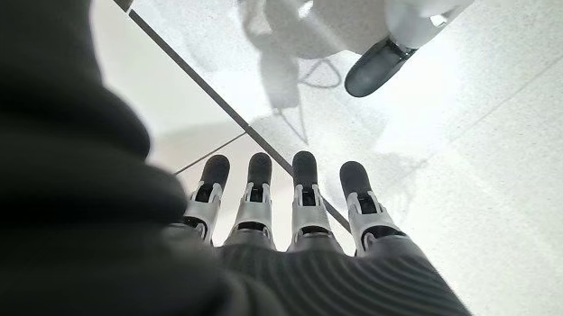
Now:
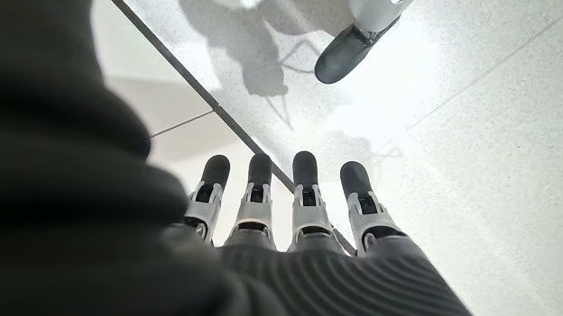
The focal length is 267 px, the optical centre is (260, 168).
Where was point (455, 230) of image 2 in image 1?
[511, 248]
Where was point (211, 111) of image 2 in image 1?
[243, 133]
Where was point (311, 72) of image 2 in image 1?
[342, 87]
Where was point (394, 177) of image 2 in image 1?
[439, 193]
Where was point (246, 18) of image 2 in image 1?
[274, 39]
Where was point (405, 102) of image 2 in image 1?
[447, 112]
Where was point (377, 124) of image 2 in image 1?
[417, 137]
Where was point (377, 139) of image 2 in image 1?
[418, 152]
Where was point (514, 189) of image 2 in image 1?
out of view
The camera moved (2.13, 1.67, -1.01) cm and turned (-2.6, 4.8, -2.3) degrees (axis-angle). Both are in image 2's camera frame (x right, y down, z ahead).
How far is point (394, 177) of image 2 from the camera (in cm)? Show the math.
Same point in image 1: (439, 193)
Lens distortion: small
Corrected for the turn = (439, 193) rotated by (2.6, -4.8, 2.3) degrees = (407, 186)
Shift in x = 407 − 394 = 13 px
Pixels from centre = 407 − 260 = 147 px
Depth = (focal length × move right − pixels from centre × move ahead) / shift = (267 × 2.13 − 147 × (-1.01)) / 13 = (568.71 − (-148.47)) / 13 = 717.18 / 13 = 55.2 cm
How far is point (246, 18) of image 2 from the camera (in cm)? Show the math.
Same point in image 1: (274, 39)
Lens distortion: small
Corrected for the turn = (274, 39) rotated by (2.6, -4.8, 2.3) degrees = (257, 24)
Shift in x = 257 − 246 = 11 px
Pixels from centre = 257 − 260 = -3 px
Depth = (focal length × move right − pixels from centre × move ahead) / shift = (267 × 2.13 − (-3) × (-1.01)) / 11 = (568.71 − 3.03) / 11 = 565.68 / 11 = 51.4 cm
